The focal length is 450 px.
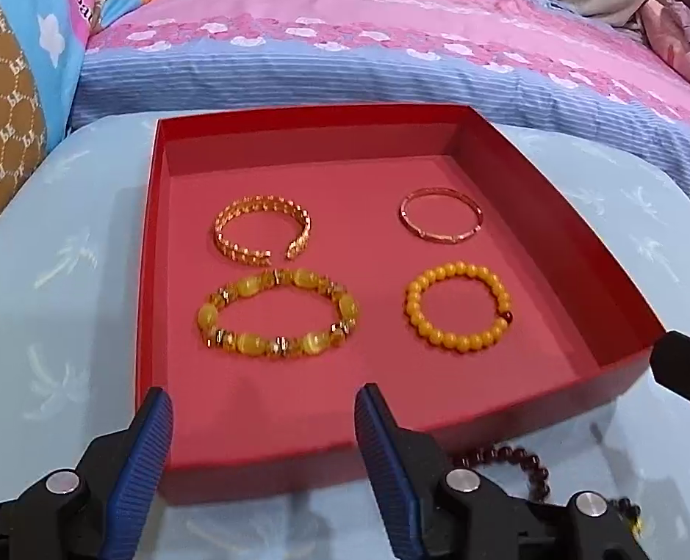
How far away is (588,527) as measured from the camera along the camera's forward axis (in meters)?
0.065

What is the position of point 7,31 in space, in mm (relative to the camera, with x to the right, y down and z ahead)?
(-263, -208, 249)

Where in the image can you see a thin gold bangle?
(441, 216)

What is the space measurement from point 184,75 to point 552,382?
425 millimetres

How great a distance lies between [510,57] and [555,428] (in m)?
0.489

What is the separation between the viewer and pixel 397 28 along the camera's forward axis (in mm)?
536

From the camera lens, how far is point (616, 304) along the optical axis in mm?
217

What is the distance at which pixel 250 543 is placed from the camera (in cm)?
15.3

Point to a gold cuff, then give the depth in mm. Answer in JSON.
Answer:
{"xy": [262, 236], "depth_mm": 271}

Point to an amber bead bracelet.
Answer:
[277, 314]

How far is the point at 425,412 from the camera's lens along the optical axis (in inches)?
7.97

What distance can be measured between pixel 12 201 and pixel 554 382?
38.7 cm

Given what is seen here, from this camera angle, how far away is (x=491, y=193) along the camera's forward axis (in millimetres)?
322

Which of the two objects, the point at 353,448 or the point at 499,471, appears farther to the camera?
the point at 499,471

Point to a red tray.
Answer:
(178, 463)

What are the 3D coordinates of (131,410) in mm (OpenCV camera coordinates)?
(-96, 61, 184)

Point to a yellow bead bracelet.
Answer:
(457, 306)

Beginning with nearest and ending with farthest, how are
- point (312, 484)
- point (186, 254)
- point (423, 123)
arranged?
point (312, 484), point (186, 254), point (423, 123)

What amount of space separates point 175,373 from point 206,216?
0.118m

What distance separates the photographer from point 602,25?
951 mm

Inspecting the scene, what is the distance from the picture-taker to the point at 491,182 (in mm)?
320

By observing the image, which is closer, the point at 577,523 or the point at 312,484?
the point at 577,523
